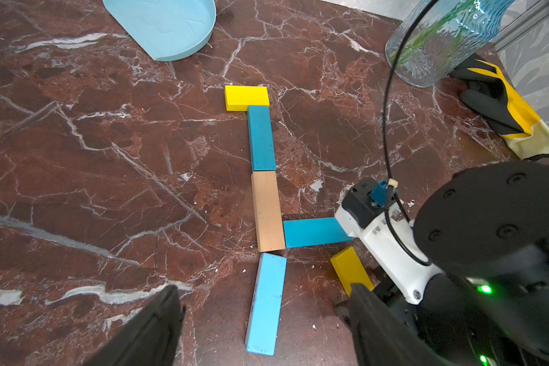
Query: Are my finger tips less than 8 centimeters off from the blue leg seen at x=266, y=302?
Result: no
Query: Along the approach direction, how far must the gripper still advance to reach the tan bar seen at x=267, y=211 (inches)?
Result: 5.8 inches or so.
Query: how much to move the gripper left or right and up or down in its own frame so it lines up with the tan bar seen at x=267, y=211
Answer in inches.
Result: To line the gripper up with the tan bar seen at x=267, y=211 in its own frame, it should move 0.2 inches to the right and 2.6 inches down.
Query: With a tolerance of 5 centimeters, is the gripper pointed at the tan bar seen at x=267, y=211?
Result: no
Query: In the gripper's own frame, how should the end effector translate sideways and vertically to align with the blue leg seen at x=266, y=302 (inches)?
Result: Move the gripper 0.1 inches to the right and 5.0 inches down.
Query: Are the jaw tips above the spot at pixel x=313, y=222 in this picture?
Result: No.
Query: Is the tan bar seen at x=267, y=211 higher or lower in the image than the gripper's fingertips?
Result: In the image, the tan bar seen at x=267, y=211 appears higher than the gripper's fingertips.
